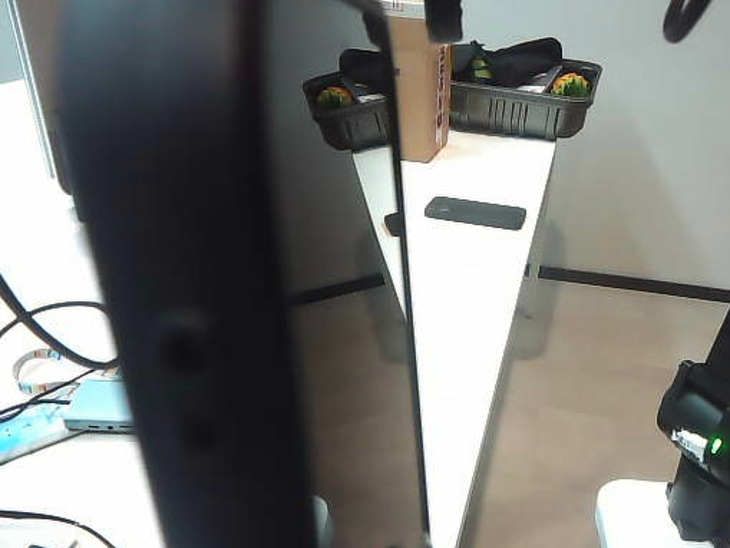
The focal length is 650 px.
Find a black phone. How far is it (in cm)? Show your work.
Pixel: (475, 213)
Edge pixels: (427, 205), (523, 220)
Apparent span = sqrt((523 - 427)^2 + (220 - 205)^2) = 97 px
True span ≈ 16.4 cm
Depth = focal length * true span / apparent span = 650 * 16.4 / 97 = 109.9 cm
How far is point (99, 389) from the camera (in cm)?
59.6
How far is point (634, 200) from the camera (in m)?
2.180
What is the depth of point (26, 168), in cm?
116.5
